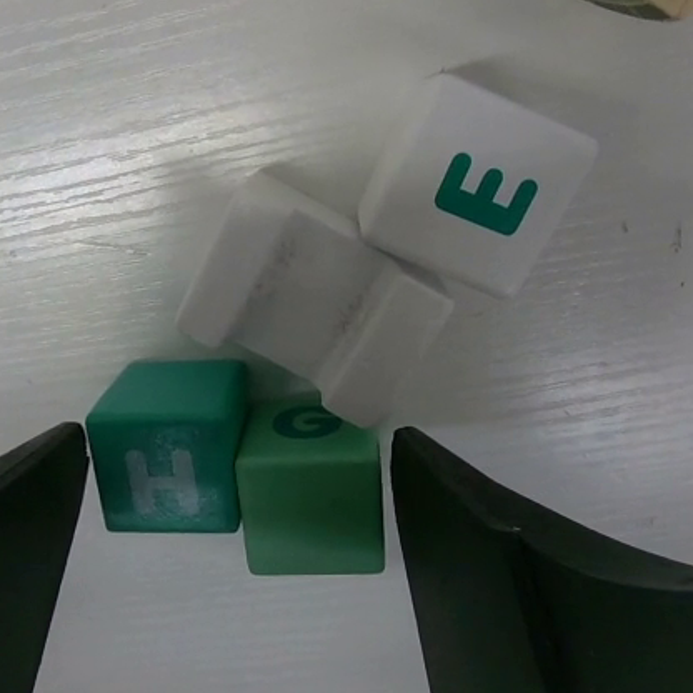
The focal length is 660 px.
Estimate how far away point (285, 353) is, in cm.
13.0
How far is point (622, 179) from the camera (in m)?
0.132
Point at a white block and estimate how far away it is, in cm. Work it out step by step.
Position in the image: (477, 179)
Endpoints: (436, 271), (512, 104)
Size in the image = sqrt((512 - 436)^2 + (271 - 104)^2) = 183 px
Actual size ≈ 2.9 cm
Distance from the camera = focal length * actual size / size in the image = 660 * 2.9 / 183 = 10.5 cm
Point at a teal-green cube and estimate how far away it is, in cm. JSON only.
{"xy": [167, 422], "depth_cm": 12.7}
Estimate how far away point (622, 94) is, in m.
0.127
